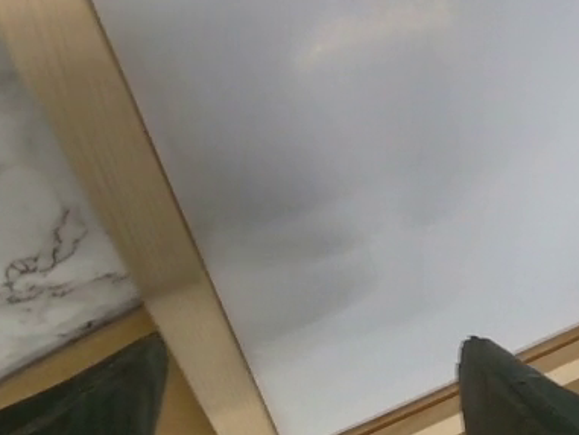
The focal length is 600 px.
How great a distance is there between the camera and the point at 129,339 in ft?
0.639

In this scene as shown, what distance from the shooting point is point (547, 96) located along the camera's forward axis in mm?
185

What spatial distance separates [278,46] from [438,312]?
12.4 cm

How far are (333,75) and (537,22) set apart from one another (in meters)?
0.065

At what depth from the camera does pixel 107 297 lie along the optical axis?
18.4 cm

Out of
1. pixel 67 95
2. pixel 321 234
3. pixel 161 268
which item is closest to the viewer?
pixel 67 95

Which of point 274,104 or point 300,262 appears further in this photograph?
point 300,262

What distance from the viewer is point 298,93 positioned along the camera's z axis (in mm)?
159

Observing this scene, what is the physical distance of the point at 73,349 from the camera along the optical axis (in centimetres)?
19.1

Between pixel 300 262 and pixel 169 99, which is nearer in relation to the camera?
pixel 169 99

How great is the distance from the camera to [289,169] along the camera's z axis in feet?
0.558

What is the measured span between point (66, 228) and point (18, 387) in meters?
0.063

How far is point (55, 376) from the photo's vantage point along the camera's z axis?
0.637 ft

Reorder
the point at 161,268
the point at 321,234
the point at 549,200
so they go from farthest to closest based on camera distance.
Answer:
the point at 549,200 → the point at 321,234 → the point at 161,268

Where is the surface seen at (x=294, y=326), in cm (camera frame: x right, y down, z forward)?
(0.2, 3.7, 20.1)

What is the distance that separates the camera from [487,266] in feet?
0.731

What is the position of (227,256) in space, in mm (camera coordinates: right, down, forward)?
(-18, 12, 178)

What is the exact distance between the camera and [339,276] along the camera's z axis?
0.195 metres

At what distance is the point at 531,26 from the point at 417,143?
0.154 ft

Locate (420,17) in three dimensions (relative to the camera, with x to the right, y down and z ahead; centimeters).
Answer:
(3.5, -5.3, 16.2)

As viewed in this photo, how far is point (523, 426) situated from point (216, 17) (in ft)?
0.367

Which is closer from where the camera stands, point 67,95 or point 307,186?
point 67,95

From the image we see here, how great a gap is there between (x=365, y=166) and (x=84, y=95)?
0.080 meters
